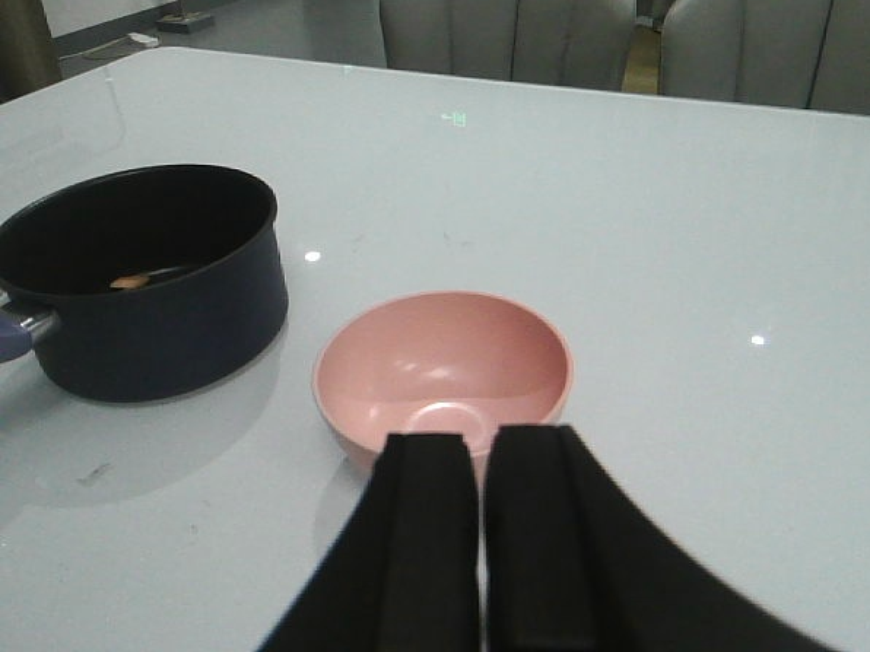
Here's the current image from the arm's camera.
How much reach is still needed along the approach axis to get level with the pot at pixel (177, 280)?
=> 0.271 meters.
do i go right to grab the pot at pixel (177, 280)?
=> No.
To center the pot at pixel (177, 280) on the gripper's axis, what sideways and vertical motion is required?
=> Left 0.161 meters, down 0.065 meters.
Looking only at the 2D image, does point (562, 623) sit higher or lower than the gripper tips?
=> Lower.
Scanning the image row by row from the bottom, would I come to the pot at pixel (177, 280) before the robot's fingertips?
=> No.
